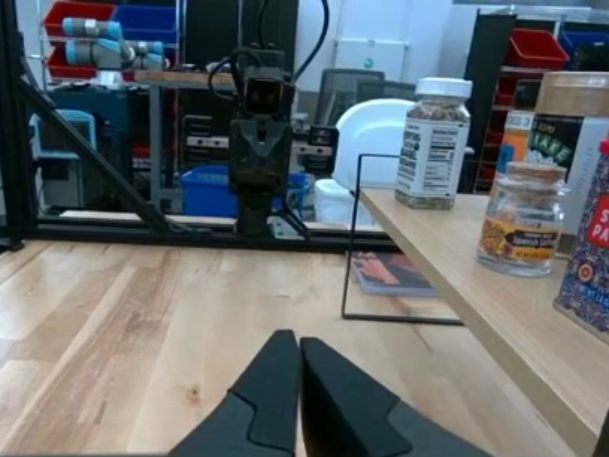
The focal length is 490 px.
Prompt: Hit the cork-topped jar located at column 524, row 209 from its right side, as seen in the image: would it move toward the picture's middle?
(A) no
(B) yes
Response: (B) yes

Prompt: A person stands in front of the camera, facing it. Which of their hands, right or left, is nearer to the cork-topped jar?
(A) left
(B) right
Response: (A) left

